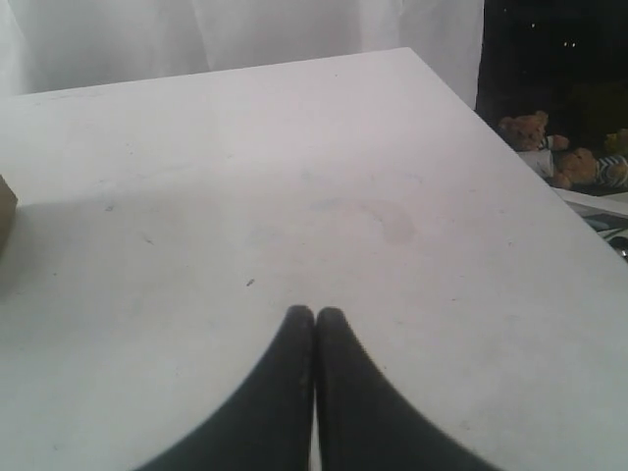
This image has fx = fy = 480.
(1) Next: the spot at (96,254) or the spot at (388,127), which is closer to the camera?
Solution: Closer: the spot at (96,254)
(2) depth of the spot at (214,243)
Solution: 388 mm from the camera.
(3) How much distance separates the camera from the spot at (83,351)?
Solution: The camera is 311 mm from the spot at (83,351).
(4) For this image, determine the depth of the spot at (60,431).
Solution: Its depth is about 269 mm.
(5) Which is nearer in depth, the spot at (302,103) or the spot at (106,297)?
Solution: I'd say the spot at (106,297).
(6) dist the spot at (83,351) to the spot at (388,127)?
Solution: About 362 mm, straight-line.
